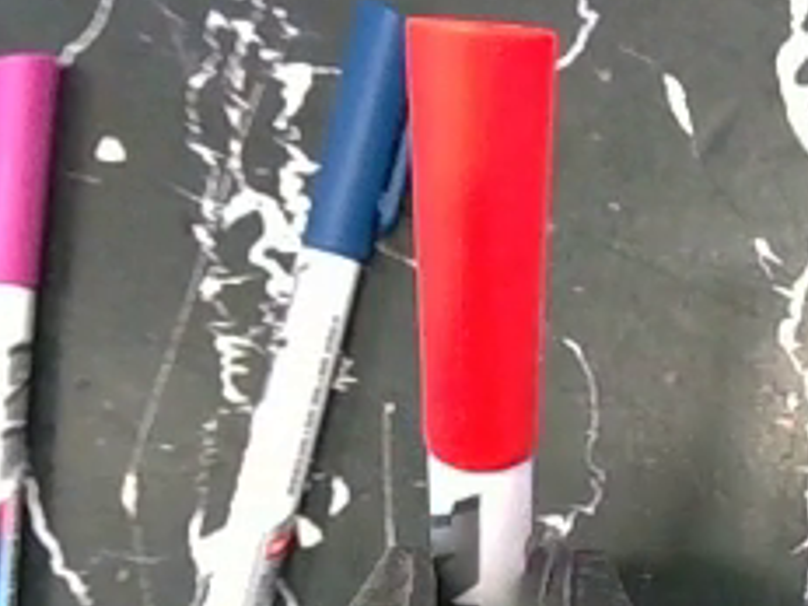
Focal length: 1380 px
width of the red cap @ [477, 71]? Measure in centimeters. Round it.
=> 1 cm.
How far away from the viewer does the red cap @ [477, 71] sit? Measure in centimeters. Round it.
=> 11 cm.
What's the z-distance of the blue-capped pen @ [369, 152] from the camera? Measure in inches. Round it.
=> 9 in.
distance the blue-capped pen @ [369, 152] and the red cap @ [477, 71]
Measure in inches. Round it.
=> 4 in.
